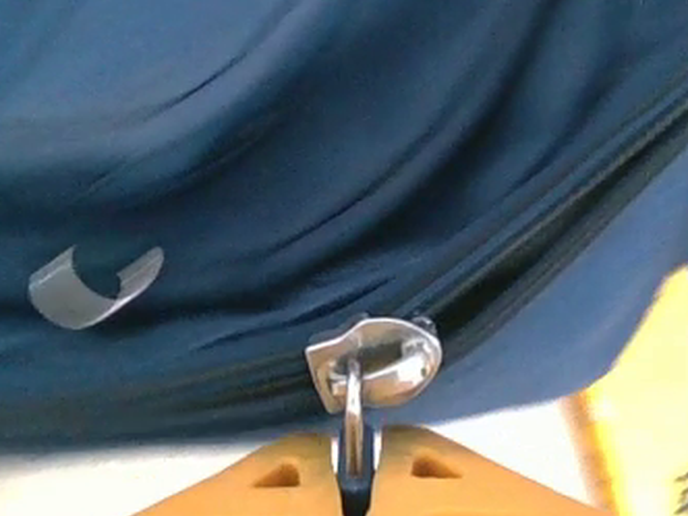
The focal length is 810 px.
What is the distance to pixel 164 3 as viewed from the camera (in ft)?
0.441

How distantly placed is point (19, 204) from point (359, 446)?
0.076 metres

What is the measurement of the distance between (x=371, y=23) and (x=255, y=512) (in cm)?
9.5

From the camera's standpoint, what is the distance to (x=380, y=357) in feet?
0.286

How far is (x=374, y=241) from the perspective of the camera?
0.140 meters

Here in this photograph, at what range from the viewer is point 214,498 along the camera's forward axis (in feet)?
0.255

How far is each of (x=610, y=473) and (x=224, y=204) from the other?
0.386 feet

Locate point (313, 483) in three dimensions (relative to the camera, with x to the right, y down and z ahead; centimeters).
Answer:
(-0.3, 2.2, 8.0)

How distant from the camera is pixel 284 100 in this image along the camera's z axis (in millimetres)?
140

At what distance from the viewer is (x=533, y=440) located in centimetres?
20.3

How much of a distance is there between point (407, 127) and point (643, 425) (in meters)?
0.106

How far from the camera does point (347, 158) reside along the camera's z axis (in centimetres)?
14.2

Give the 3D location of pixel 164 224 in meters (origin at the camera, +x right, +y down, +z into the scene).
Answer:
(-0.031, -0.006, 0.139)

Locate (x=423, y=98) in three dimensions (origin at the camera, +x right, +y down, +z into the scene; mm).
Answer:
(14, -28, 142)

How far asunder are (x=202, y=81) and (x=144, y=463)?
0.278 feet

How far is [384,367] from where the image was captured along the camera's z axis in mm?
87

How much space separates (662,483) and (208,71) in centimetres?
14.6

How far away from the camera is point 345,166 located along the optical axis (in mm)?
142
